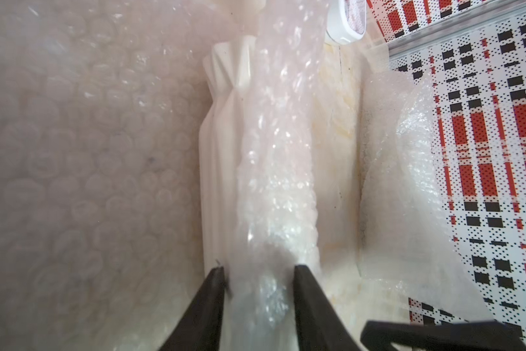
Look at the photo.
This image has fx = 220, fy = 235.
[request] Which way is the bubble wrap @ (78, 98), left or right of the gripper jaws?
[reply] Left, judging by the image.
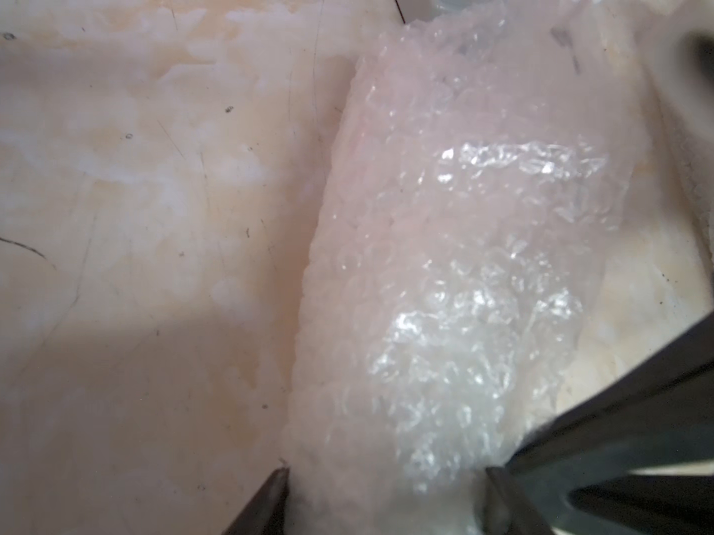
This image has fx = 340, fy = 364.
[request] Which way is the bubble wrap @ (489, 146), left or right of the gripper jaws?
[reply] Right, judging by the image.
